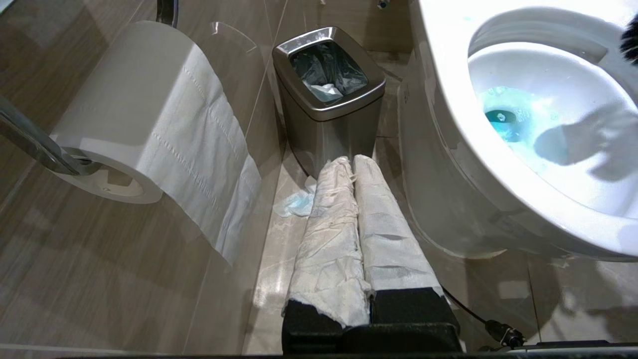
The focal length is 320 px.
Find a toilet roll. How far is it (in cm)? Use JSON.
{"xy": [150, 114], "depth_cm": 19.0}
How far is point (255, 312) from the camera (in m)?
0.700
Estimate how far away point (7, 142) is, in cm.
19.1
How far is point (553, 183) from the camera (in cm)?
53.9
